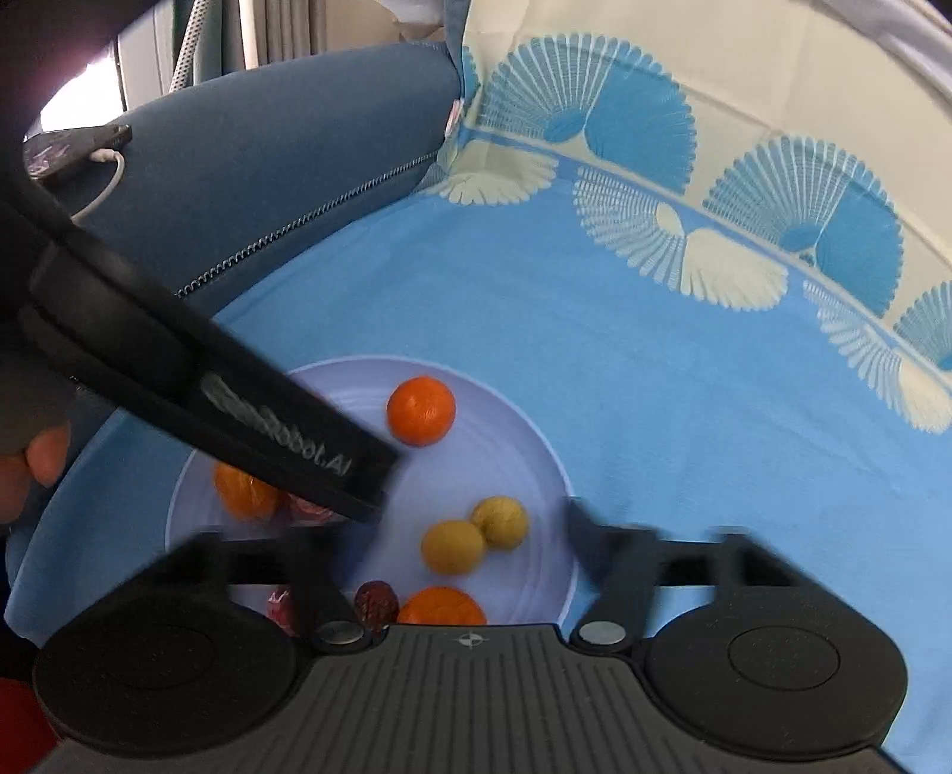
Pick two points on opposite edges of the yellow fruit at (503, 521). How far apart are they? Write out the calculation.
Actual size: about 2.7 cm
Opposite edges: (486, 498), (519, 544)
Size in the image = sqrt((519 - 486)^2 + (544 - 498)^2) = 57 px
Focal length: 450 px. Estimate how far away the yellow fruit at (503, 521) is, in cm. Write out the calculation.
Depth = focal length * actual size / size in the image = 450 * 2.7 / 57 = 21.3 cm
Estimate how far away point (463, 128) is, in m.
0.472
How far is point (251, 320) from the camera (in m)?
0.287
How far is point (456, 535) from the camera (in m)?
0.186
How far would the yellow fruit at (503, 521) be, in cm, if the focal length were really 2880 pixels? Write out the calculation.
Depth = focal length * actual size / size in the image = 2880 * 2.7 / 57 = 136.4 cm
